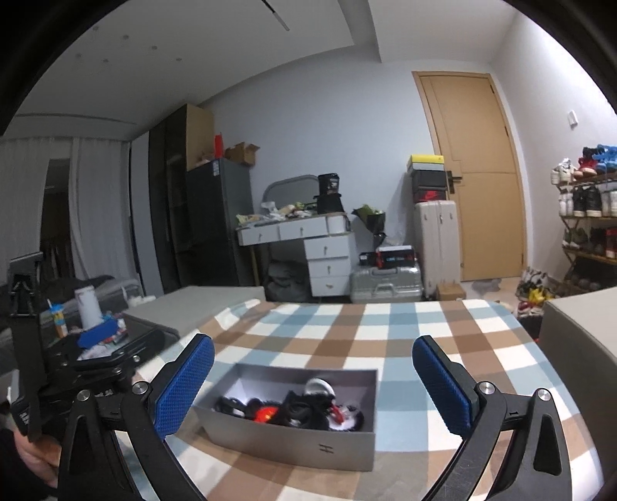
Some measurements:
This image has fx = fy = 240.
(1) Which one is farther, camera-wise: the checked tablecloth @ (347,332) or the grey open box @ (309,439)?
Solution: Comparing the checked tablecloth @ (347,332) with the grey open box @ (309,439), the object at greater depth is the checked tablecloth.
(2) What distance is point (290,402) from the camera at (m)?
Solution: Point (290,402) lies at roughly 0.22 meters from the camera.
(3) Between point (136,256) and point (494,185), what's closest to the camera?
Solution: The nearer to the camera, of point (136,256) and point (494,185), is point (494,185).
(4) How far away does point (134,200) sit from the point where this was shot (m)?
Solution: The camera sees point (134,200) at a depth of 2.44 meters.
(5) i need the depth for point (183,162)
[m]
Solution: The range from the camera to point (183,162) is 2.12 meters.
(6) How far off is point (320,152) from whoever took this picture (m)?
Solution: Along the camera's viewing axis, point (320,152) is 2.09 meters out.
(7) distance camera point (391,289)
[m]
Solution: Point (391,289) appears at a camera distance of 1.44 meters.
